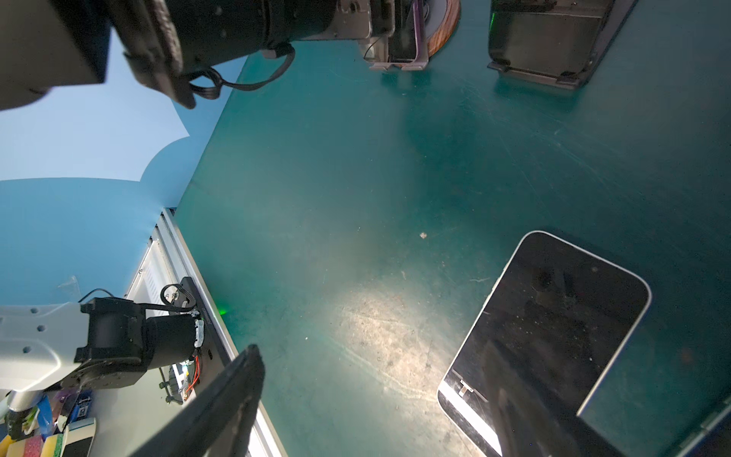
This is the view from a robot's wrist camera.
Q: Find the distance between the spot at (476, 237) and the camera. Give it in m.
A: The distance between the lens and the spot at (476, 237) is 0.21 meters.
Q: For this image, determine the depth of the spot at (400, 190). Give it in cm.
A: Measured from the camera, the spot at (400, 190) is 26 centimeters away.
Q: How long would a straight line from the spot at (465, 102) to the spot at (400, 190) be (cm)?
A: In the real scene, the spot at (465, 102) and the spot at (400, 190) are separated by 10 centimeters, point to point.
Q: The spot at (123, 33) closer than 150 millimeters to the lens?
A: yep
